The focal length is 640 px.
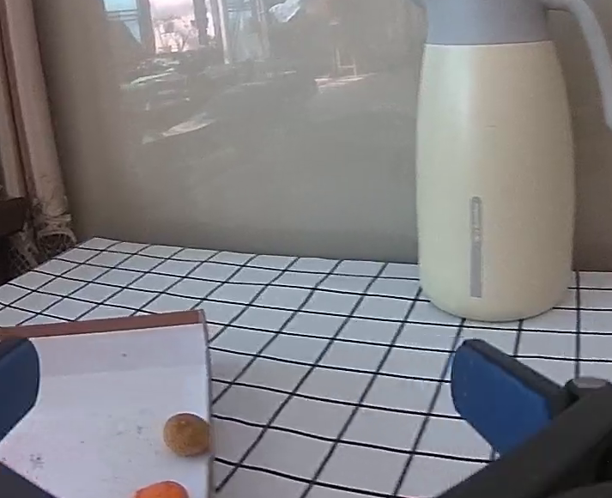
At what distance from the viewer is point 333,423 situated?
0.40 metres

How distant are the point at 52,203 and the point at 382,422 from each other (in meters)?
0.57

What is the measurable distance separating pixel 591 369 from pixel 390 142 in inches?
12.03

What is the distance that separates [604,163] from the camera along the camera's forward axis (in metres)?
0.55

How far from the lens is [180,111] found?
70.5 centimetres

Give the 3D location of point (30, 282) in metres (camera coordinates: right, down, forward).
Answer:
(-0.298, 0.040, 0.652)

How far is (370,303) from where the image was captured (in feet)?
1.80

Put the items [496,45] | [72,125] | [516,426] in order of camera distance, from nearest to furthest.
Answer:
1. [516,426]
2. [496,45]
3. [72,125]

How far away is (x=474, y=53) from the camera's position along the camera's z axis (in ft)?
1.43

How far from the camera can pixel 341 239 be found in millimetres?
679

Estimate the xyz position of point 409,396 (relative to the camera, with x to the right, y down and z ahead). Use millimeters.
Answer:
(70, 98, 417)

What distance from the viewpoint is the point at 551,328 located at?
1.554 feet

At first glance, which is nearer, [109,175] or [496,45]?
[496,45]

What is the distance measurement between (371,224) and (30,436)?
39.9 centimetres

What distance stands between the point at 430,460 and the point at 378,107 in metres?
0.37

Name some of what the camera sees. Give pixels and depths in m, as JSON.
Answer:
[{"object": "box", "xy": [126, 383], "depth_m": 0.446}, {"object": "brownish round fruit", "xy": [186, 434], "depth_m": 0.358}]

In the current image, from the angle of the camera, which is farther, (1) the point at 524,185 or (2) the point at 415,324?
(2) the point at 415,324

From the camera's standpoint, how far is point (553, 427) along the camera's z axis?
0.263 ft
